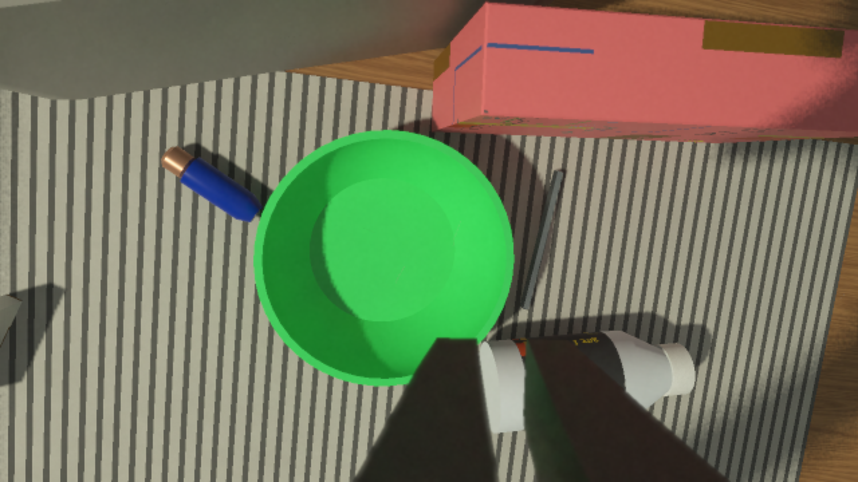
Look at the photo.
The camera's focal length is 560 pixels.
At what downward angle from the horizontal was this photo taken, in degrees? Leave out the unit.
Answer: 78
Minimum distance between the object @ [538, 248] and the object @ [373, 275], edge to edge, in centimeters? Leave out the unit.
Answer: 3.5
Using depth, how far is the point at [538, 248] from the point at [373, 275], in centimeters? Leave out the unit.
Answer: 9.9
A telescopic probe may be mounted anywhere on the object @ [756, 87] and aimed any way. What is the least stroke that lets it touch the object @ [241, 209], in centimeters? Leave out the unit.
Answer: 10.3
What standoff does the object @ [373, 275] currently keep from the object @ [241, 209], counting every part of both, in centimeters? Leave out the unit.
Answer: 1.5
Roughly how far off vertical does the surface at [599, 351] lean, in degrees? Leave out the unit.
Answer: 35
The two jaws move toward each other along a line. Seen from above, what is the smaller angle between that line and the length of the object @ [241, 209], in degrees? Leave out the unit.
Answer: 36
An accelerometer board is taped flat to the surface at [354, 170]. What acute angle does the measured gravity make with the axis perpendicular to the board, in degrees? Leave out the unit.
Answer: 48
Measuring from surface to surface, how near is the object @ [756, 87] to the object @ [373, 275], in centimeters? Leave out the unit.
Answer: 0.7
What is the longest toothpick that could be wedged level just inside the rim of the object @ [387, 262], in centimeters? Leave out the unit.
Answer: 12.4
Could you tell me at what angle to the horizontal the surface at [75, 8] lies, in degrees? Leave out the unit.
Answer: 90
